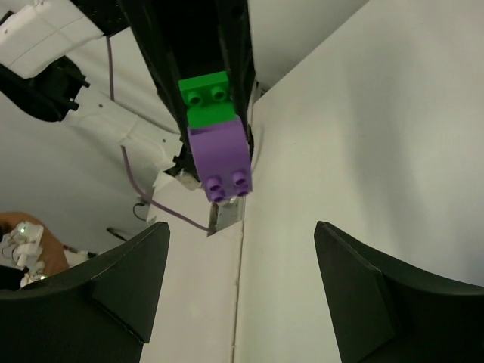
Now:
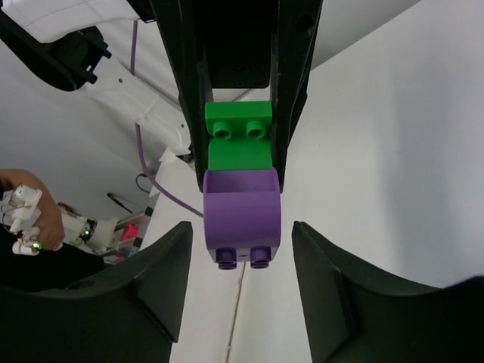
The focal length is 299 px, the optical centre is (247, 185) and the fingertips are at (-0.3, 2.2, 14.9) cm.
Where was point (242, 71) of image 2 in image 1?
[202, 64]
